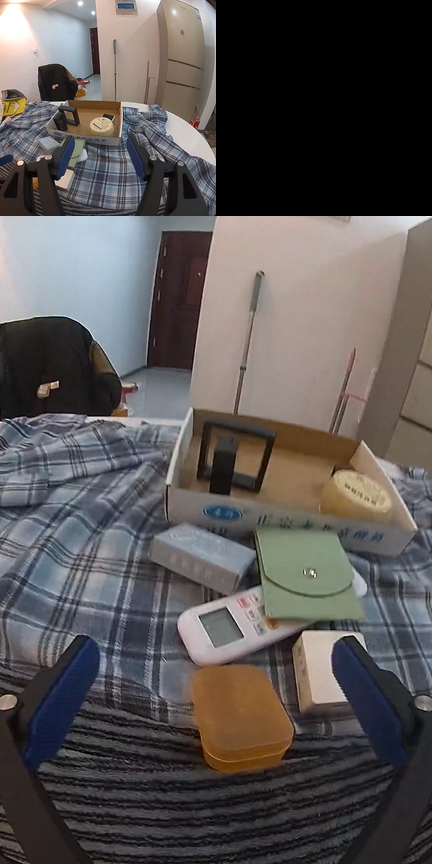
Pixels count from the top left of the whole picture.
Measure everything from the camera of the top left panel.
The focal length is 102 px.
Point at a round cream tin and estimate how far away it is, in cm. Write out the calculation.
Position in the image: (102, 127)
Endpoints: (89, 125), (113, 128)
Size in pixels = sqrt((113 - 89)^2 + (128 - 125)^2) = 24 px
True size ≈ 6.8 cm
Distance = focal length * true size / size in pixels = 102 * 6.8 / 24 = 28.9 cm
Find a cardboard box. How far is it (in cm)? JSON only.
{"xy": [97, 139], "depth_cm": 27.3}
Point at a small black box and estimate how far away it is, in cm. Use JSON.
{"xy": [61, 123], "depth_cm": 31.1}
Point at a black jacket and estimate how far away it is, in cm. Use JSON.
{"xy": [55, 83], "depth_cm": 139.0}
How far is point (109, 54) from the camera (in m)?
1.41
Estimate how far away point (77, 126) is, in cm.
35.9
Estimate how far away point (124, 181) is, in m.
0.18
